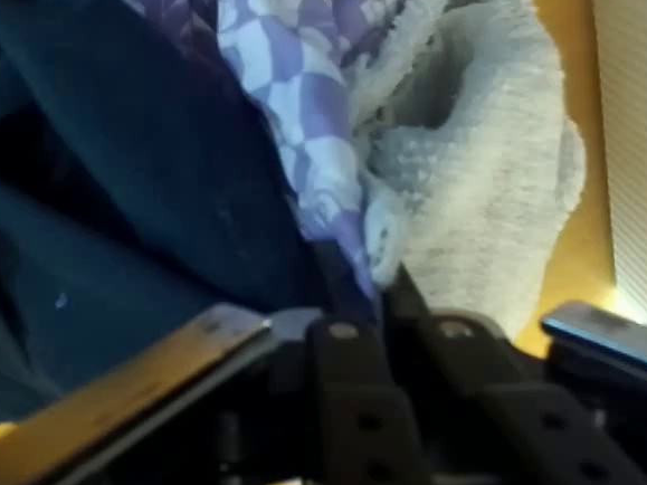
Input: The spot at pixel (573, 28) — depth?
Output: 0.392 m
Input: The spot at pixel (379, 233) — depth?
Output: 0.153 m
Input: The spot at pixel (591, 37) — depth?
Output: 0.396 m
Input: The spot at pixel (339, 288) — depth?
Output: 0.149 m
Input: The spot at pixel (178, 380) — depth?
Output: 0.109 m
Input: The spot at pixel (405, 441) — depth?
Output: 0.096 m
